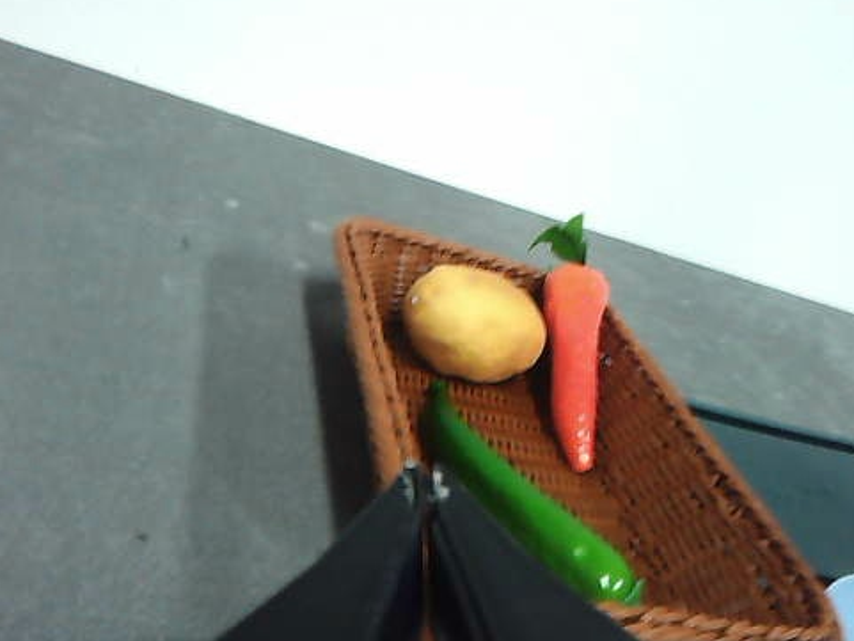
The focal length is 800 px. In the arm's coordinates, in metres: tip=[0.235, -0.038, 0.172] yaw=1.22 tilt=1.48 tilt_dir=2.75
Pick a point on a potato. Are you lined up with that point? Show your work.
Potato: pixel (474, 324)
Spot straight below the gripper: below the image
Offset right in the image ≈ 0.064 m
Offset up in the image ≈ 0.290 m
Image right, in the arm's axes = (cos(yaw), sin(yaw)) = (cos(1.22), sin(1.22)) = (0.344, 0.939)
Image up, in the arm's axes = (-sin(yaw), cos(yaw)) = (-0.939, 0.344)
Move = offset right · image right + offset up · image up = 0.064 · (0.344, 0.939) + 0.290 · (-0.939, 0.344) = (-0.250, 0.160) m
Goal = tip + move = (0.235, -0.038) + (-0.250, 0.160) = (-0.015, 0.122) m
Length of the move = √((-0.250)² + 0.160²) = 0.297 m
Lined up (within 0.02 m)? 0.297 ≥ 0.02, so no
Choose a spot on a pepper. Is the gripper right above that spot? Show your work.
Pepper: pixel (528, 505)
Spot straight below the gripper: below the image
Offset right in the image ≈ 0.092 m
Offset up in the image ≈ 0.177 m
Image right, in the arm's axes = (cos(yaw), sin(yaw)) = (cos(1.22), sin(1.22)) = (0.344, 0.939)
Image up, in the arm's axes = (-sin(yaw), cos(yaw)) = (-0.939, 0.344)
Move = offset right · image right + offset up · image up = 0.092 · (0.344, 0.939) + 0.177 · (-0.939, 0.344) = (-0.135, 0.147) m
Goal = tip + move = (0.235, -0.038) + (-0.135, 0.147) = (0.100, 0.109) m
Length of the move = √((-0.135)² + 0.147²) = 0.200 m
Lined up (within 0.02 m)? 0.200 ≥ 0.02, so no
